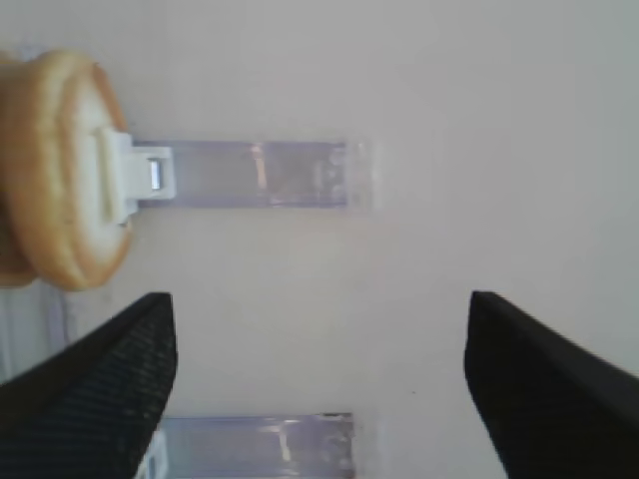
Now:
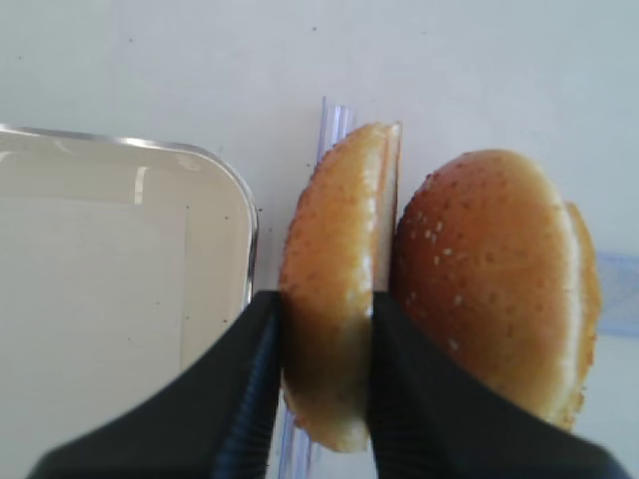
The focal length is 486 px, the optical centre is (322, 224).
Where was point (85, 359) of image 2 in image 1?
out of view
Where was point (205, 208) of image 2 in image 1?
out of view
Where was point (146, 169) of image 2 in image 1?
out of view
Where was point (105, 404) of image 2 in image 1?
out of view
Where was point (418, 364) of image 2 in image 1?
on the gripper
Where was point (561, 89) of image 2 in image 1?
[205, 14]
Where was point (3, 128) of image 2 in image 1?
out of view
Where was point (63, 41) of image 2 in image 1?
out of view
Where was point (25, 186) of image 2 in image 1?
out of view
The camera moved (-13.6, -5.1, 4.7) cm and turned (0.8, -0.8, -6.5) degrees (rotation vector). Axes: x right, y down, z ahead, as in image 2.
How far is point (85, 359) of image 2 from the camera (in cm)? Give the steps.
In image 1: out of view, so can't triangulate
Depth by eye ≈ 20.8 cm
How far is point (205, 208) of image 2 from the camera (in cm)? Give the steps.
In image 1: out of view, so can't triangulate
Depth by eye ≈ 20.0 cm
